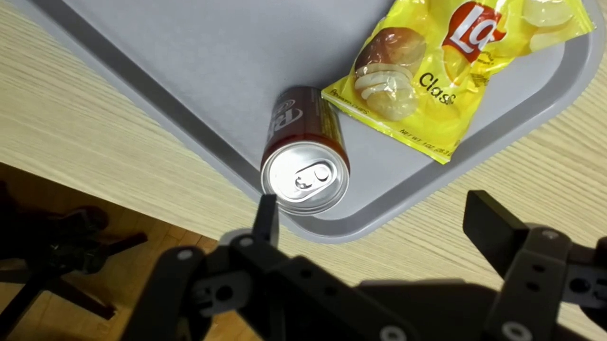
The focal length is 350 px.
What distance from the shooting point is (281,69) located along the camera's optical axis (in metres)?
0.28

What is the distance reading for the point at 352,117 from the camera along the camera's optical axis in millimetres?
304

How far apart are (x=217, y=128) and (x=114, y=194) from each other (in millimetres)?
136

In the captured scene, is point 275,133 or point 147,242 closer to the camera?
point 275,133

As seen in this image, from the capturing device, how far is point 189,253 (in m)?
0.11

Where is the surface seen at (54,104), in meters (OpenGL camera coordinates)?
(-0.219, 0.054, -0.300)

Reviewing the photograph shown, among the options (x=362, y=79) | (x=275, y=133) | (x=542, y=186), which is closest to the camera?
(x=275, y=133)

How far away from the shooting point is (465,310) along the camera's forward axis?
8.3 cm

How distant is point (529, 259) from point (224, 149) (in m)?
0.26

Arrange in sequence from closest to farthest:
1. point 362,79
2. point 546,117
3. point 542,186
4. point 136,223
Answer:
point 362,79
point 546,117
point 542,186
point 136,223

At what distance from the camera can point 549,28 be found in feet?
0.73

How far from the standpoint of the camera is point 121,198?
0.35 metres

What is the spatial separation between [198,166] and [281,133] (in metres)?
0.15

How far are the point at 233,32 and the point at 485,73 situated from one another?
0.641 ft

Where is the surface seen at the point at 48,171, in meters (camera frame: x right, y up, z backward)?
(-0.249, -0.005, -0.334)

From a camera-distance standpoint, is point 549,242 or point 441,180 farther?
point 441,180

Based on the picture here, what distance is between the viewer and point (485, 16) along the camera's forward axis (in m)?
0.21

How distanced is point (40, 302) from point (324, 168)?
187.0 centimetres

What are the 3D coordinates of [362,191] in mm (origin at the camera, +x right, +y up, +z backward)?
(55, -25, -346)

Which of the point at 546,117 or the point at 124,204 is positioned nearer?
the point at 546,117

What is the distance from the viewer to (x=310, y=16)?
0.26m

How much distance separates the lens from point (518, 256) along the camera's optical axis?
0.311ft

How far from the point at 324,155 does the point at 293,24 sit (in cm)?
11.9
